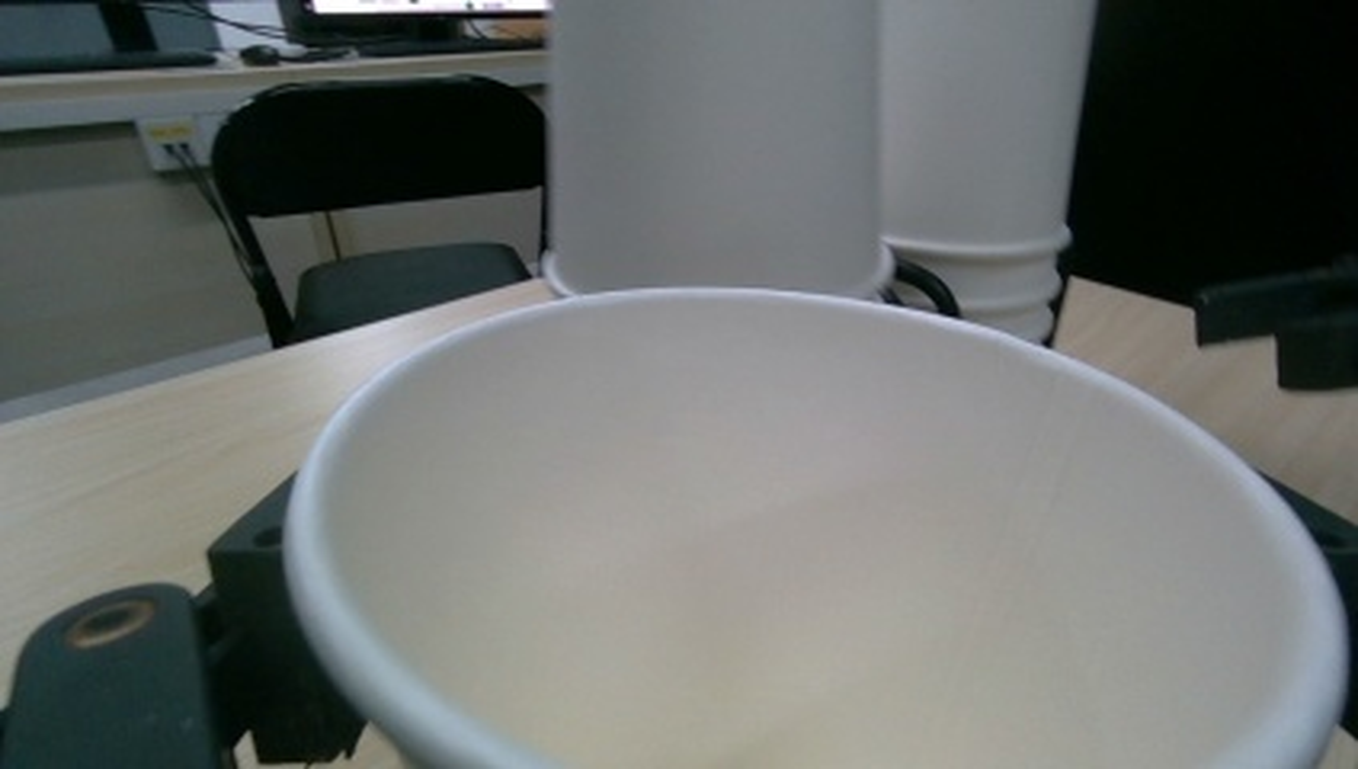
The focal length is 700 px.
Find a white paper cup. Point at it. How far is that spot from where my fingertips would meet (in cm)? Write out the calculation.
Where the fingertips would meet: at (738, 431), depth ≈ 11.4 cm
White paper cup: at (770, 530), depth ≈ 10.4 cm
Forward = object depth − fingertip depth = 10.4 − 11.4 = -1.0 cm
Right of the fingertips ≈ 0.4 cm
Down from the fingertips ≈ 1.4 cm
Total distance = √(forward² + right² + down²) = √((-1.0)² + 0.4² + 1.4²) = 1.8 cm
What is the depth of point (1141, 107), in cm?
93.0
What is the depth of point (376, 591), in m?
0.064
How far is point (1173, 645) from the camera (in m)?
0.065
